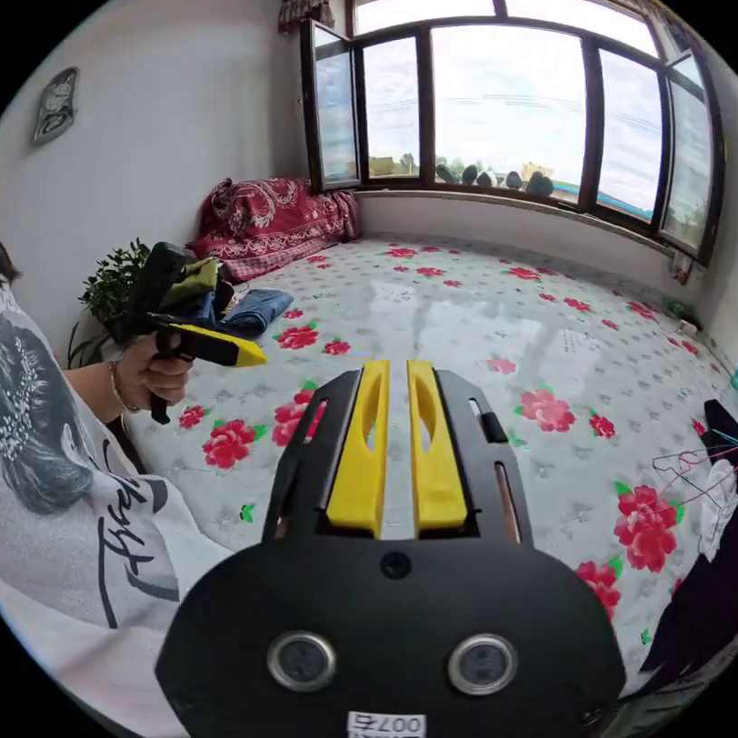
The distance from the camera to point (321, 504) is sixty-three millimetres.
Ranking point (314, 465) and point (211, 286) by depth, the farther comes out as point (211, 286).
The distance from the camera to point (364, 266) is one thousand one hundred seventy-two millimetres.
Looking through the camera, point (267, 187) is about one thousand one hundred fifty millimetres away.
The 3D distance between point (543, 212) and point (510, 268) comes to four hundred seventy-five millimetres.
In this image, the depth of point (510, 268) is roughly one thousand ninety-nine millimetres.
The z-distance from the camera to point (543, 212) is one thousand sixty-six millimetres.
